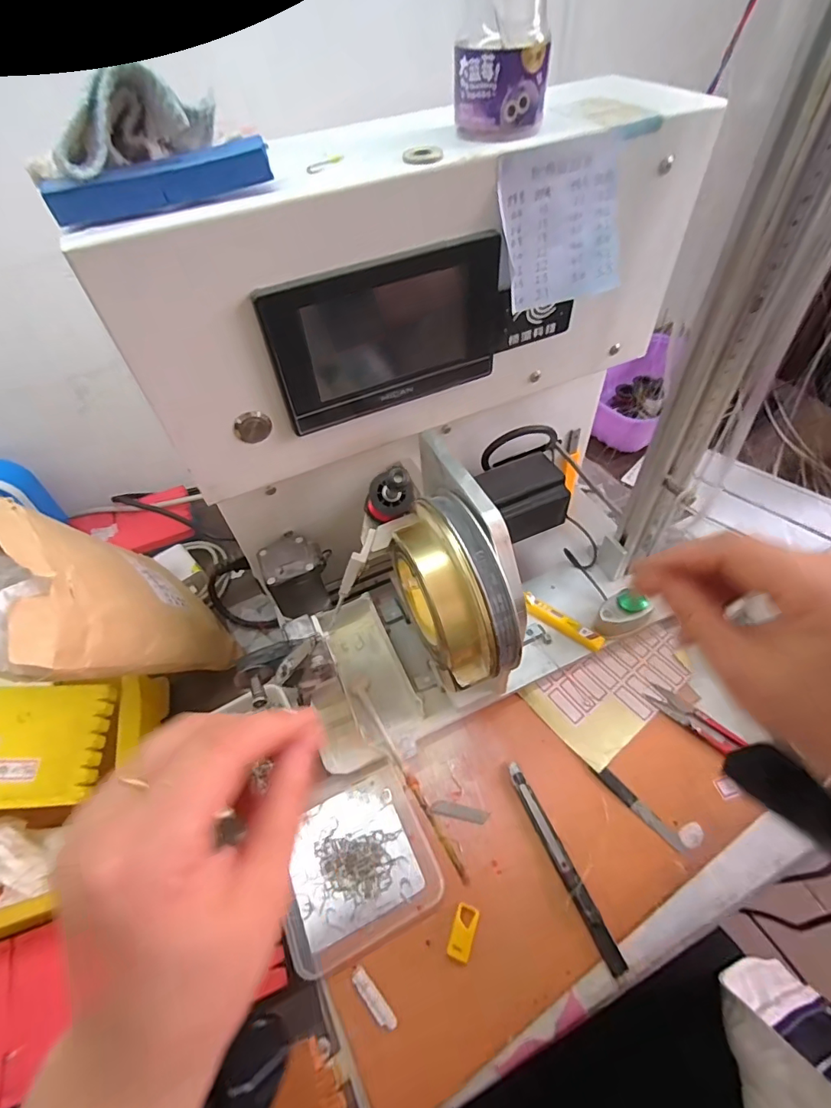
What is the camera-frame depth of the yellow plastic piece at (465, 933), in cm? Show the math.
Edges: (470, 905), (455, 963)
Physical size parallel to the image plane ≈ 3.9 cm
Apparent size = √((470 - 455)² + (963 - 905)²) = 60 px
Focal length ≈ 490 px
Distance = focal length · physical size / apparent size = 490 · 3.9 / 60 = 31.9 cm
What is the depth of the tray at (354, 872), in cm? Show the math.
Edges: (285, 939), (432, 848)
Physical size parallel to the image plane ≈ 12.4 cm
Apparent size = √((432 - 285)² + (939 - 848)²) = 173 px
Distance = focal length · physical size / apparent size = 490 · 12.4 / 173 = 35.1 cm
